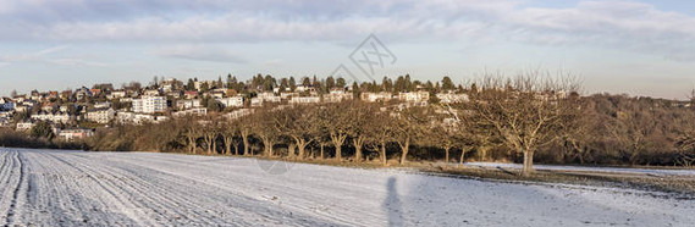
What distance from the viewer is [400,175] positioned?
43.9 m

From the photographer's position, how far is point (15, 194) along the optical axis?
24.6 meters

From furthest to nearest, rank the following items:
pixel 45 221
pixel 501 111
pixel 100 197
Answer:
pixel 501 111, pixel 100 197, pixel 45 221

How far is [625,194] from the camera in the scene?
29.6 m

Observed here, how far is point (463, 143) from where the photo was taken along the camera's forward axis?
70905 millimetres

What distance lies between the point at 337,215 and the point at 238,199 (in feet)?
19.3

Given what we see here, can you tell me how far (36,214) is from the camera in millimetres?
18733

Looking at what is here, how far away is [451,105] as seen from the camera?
218 ft

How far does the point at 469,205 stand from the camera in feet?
80.4

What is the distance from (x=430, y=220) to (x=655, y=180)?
28.4 metres

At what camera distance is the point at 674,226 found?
19327 mm

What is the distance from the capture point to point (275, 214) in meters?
20.7

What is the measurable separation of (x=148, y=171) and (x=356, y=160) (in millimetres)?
30800

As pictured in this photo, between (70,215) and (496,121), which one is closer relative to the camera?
(70,215)

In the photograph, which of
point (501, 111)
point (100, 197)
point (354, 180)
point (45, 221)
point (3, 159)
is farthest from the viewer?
point (3, 159)

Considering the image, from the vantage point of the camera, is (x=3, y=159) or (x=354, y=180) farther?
(x=3, y=159)

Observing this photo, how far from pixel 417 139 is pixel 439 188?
41199mm

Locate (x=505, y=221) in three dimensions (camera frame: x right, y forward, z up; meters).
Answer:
(5.20, 20.14, -3.58)

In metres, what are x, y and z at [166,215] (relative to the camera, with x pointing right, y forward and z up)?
(-5.94, 19.55, -3.35)

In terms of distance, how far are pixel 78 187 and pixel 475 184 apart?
851 inches

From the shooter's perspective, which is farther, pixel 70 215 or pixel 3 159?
pixel 3 159

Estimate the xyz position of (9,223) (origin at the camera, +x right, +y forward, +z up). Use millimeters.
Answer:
(-9464, 16511, -3094)

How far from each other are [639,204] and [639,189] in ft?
26.9
